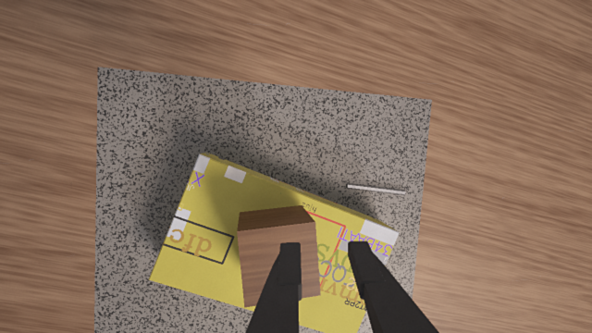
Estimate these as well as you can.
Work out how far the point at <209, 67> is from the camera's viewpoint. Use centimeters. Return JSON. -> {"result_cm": 24}
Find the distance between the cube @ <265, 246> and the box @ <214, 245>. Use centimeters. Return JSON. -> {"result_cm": 6}
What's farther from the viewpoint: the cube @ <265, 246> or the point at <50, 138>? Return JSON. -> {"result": "point at <50, 138>"}
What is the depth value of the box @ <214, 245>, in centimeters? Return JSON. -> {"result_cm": 21}
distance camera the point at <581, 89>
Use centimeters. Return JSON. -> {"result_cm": 30}
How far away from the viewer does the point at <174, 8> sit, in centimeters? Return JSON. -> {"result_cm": 23}
